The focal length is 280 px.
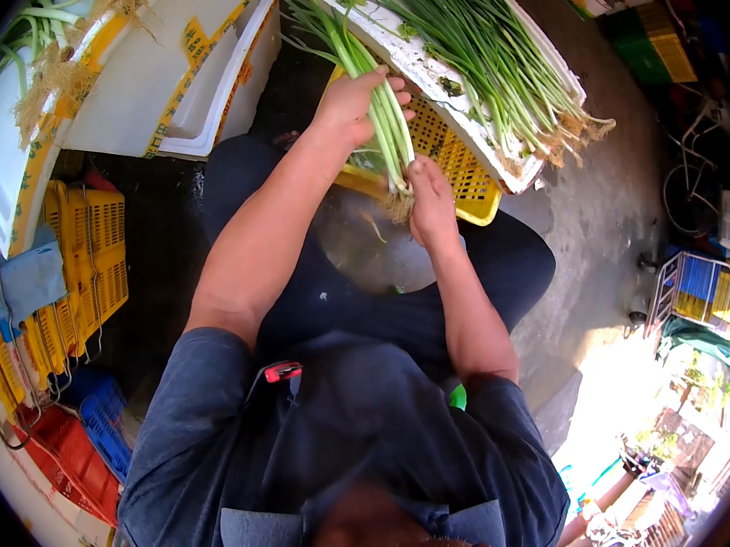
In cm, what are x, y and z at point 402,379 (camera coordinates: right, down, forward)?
(4.3, 12.5, 31.1)

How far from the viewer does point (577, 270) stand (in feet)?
3.733

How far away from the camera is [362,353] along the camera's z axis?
0.357 meters

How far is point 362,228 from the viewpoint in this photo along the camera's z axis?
2.844 ft

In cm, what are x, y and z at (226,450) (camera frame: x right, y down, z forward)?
(-10.2, 13.3, 15.9)

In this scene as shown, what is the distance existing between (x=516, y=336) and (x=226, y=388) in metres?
1.245

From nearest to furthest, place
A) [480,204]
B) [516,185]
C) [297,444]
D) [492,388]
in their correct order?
[297,444]
[492,388]
[516,185]
[480,204]

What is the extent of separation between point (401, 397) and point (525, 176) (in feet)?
1.655

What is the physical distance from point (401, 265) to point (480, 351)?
576 mm

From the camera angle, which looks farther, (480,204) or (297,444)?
(480,204)

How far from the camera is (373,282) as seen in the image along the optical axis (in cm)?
92.8

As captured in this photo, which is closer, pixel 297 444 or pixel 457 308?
pixel 297 444

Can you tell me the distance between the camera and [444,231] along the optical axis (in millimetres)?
355

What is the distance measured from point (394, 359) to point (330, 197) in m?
0.599

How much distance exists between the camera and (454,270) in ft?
1.209

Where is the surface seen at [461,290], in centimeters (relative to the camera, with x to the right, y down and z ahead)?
(13.3, 2.4, 36.9)

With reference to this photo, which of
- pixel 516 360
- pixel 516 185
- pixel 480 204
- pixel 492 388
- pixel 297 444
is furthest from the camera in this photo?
pixel 480 204

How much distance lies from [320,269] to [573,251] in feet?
4.281

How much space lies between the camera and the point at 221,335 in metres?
0.238

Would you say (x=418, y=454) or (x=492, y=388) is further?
(x=492, y=388)

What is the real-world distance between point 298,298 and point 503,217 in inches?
19.56

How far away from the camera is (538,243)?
1.655ft

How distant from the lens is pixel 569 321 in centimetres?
121.8
